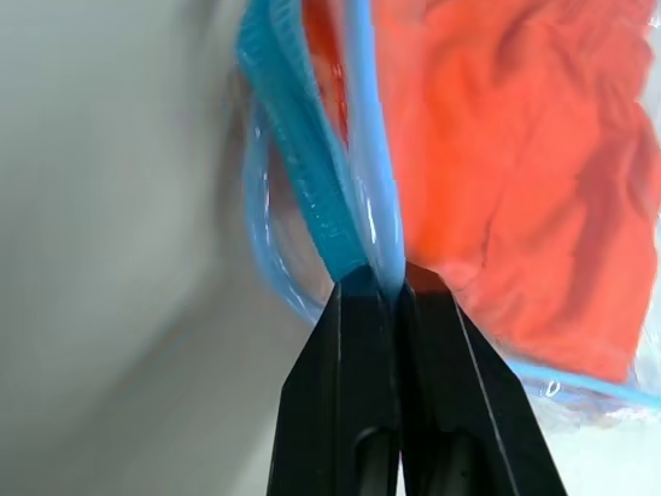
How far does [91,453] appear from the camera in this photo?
0.093m

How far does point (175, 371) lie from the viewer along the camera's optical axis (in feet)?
0.332

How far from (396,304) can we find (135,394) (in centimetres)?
5.7

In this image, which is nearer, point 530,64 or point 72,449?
point 72,449

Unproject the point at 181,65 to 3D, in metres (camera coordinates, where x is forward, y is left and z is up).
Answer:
(0.111, 0.035, 0.043)

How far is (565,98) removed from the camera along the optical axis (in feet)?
0.532

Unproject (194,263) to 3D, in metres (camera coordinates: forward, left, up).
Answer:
(0.106, 0.030, -0.003)

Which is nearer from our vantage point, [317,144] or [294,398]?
[294,398]

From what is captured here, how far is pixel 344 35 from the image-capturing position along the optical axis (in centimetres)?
9.3

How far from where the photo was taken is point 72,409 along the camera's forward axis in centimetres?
9.3

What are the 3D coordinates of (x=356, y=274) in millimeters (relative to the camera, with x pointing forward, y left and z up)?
(79, -4, -4)

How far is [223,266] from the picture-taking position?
0.109 metres

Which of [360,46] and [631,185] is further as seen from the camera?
[631,185]

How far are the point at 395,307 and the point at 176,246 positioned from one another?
52 millimetres

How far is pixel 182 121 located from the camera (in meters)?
0.109

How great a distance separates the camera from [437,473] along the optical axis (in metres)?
0.061

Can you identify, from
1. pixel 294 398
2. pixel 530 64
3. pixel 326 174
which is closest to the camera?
pixel 294 398

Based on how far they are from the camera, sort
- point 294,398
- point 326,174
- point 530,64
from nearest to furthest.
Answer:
point 294,398 → point 326,174 → point 530,64

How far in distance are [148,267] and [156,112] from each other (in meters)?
0.035

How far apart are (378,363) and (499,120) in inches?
4.32

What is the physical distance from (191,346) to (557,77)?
0.483 feet

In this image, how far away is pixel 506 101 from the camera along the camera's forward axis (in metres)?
0.148
